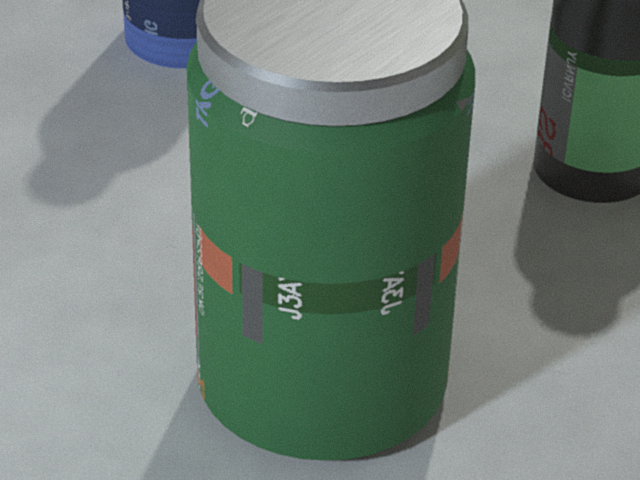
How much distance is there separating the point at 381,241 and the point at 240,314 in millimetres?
54

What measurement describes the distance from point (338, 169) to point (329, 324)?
5.8 cm

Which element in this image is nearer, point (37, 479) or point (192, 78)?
point (192, 78)

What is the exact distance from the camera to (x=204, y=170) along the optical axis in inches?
19.58

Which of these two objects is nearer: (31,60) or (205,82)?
(205,82)

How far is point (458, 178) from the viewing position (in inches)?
19.80

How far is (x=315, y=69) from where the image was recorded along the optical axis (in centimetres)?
46.4

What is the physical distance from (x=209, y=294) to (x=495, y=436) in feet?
0.361

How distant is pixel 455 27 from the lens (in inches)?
18.96

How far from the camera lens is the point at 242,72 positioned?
465 mm

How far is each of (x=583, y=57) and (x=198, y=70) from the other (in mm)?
187

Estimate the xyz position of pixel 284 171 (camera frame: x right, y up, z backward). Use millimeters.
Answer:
(-10, 19, -474)

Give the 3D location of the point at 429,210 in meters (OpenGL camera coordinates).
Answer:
(0.032, 0.009, -0.495)

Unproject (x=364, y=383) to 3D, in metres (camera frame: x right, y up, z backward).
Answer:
(0.014, -0.044, -0.525)

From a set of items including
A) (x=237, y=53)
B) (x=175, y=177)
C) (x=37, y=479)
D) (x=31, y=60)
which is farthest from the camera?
(x=31, y=60)

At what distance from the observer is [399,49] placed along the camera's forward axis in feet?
1.549

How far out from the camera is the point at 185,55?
0.724 m

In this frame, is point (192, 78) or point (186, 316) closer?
point (192, 78)

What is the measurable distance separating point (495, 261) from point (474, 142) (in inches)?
2.97

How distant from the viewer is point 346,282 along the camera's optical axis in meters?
0.497

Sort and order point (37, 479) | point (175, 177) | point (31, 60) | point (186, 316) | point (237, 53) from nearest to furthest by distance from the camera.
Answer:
point (237, 53) < point (37, 479) < point (186, 316) < point (175, 177) < point (31, 60)

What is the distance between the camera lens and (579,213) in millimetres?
656
